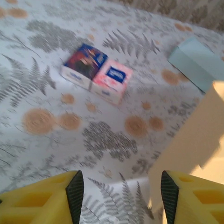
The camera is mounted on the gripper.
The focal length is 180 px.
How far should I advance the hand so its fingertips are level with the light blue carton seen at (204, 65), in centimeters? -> 34.8 cm
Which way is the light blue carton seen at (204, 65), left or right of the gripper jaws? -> right
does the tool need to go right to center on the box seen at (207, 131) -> yep
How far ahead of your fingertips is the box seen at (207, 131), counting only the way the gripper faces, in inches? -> 1.4 in
